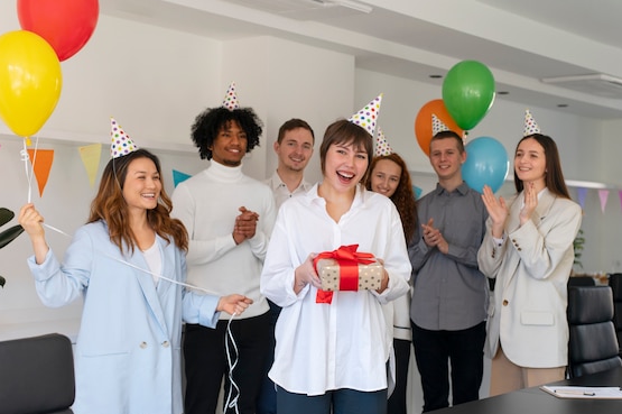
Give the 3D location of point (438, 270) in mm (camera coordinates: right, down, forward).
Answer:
(584, 292, 3684)

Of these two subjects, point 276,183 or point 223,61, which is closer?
point 276,183

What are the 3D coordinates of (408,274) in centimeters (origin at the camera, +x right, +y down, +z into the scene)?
(32, 22, 263)

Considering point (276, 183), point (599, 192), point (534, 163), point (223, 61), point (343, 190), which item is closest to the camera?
point (343, 190)

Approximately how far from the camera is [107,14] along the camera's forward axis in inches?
166

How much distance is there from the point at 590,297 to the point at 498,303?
0.37 m

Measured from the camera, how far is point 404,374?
12.0ft

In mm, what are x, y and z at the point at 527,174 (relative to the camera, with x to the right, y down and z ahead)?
(887, -133, 3304)

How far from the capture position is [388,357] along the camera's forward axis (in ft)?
8.55

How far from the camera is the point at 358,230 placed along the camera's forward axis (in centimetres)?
258

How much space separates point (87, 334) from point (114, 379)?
171 mm

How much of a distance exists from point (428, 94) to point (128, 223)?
3.94 m

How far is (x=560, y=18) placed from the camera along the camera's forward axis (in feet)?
17.7

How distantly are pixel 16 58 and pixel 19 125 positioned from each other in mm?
232

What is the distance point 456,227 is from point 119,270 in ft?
5.57

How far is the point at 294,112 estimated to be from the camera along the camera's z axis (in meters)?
4.73

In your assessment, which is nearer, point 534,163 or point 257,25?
point 534,163

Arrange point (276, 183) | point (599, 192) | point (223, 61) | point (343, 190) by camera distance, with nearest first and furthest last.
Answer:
point (343, 190) < point (276, 183) < point (223, 61) < point (599, 192)

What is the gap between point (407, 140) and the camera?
6.07m

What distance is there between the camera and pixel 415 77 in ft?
19.8

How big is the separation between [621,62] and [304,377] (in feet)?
16.0

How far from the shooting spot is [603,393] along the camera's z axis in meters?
2.45

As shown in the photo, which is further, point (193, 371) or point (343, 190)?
point (193, 371)
